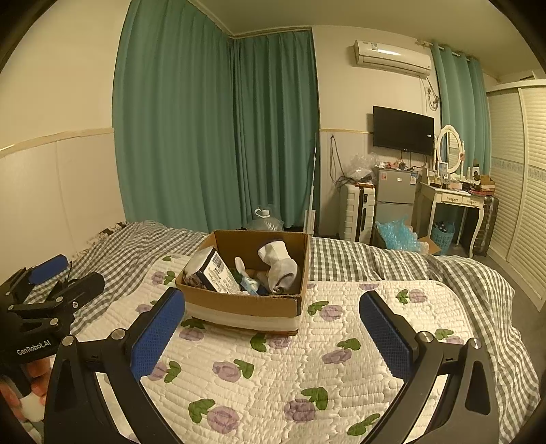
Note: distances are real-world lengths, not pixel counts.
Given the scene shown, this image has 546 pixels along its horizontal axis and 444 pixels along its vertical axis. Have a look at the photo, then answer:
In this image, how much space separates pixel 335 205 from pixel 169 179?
1.687 meters

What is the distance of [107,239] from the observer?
68.3 centimetres

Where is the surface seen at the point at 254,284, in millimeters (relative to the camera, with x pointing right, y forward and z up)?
(-36, 408, -110)

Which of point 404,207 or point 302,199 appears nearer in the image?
point 404,207

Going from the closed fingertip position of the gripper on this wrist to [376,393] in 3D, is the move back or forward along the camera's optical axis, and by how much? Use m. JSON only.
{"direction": "forward", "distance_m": 0.045}

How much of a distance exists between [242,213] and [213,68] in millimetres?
1661

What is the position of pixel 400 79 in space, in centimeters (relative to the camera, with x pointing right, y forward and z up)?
(138.8, 152.4, 161.4)

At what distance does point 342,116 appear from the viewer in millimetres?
1875

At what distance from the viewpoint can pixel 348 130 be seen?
1.908 m

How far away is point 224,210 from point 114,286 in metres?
1.661

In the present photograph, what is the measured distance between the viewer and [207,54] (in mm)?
1360

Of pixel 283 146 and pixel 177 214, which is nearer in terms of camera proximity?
pixel 177 214

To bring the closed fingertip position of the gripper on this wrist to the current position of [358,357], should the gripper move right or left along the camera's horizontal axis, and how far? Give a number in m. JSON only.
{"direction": "right", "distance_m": 0.125}

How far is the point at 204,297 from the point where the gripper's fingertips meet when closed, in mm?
234

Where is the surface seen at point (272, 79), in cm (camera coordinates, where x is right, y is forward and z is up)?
(0.2, 190.9, 165.2)

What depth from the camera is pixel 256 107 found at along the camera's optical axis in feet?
6.742

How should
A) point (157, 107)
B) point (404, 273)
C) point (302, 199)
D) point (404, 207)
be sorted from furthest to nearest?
point (302, 199) > point (404, 207) > point (157, 107) > point (404, 273)

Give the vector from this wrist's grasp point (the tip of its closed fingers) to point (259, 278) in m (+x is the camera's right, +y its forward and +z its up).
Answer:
(-0.032, 0.351, -0.079)

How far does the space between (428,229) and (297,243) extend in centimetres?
189.9

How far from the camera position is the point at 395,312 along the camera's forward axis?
1.068 ft

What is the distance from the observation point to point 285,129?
207.1cm

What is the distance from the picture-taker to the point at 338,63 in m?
1.655

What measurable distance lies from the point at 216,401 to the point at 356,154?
88.09 inches

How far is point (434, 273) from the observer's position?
419mm

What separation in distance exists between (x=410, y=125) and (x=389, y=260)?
194.9 cm

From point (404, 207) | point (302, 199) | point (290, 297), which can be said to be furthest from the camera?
point (302, 199)

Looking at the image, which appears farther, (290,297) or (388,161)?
(388,161)
